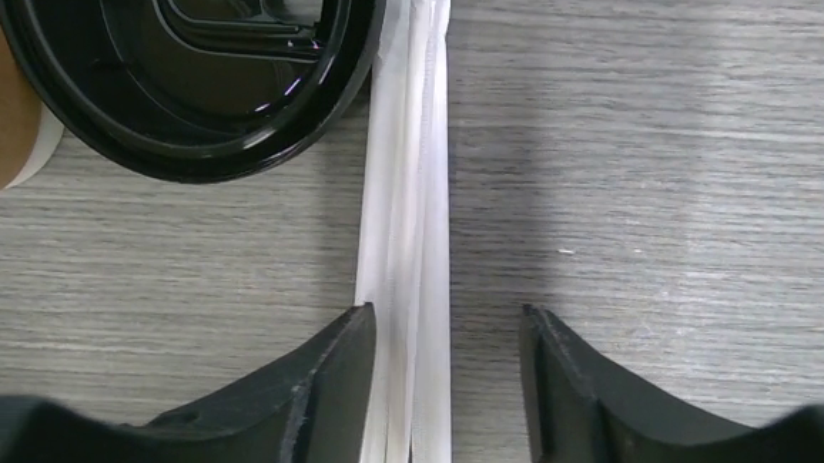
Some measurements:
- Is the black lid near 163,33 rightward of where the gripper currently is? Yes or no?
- No
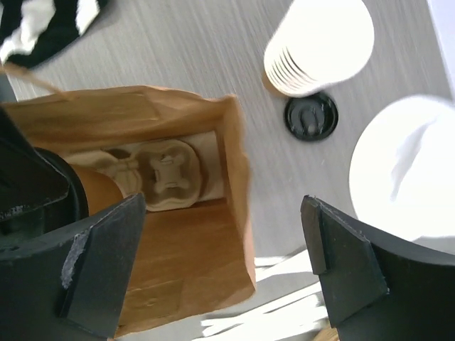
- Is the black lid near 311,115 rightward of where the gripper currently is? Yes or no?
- Yes
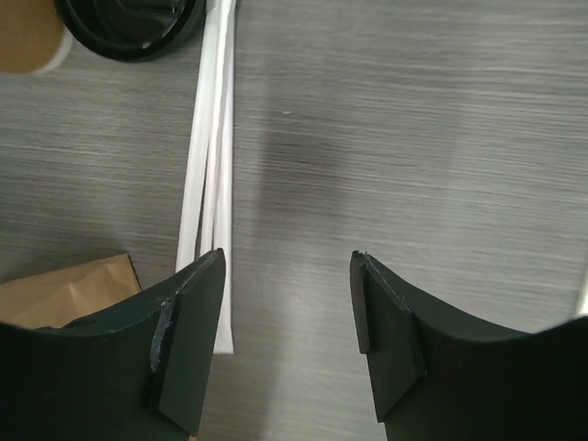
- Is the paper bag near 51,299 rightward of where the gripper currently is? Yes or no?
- No
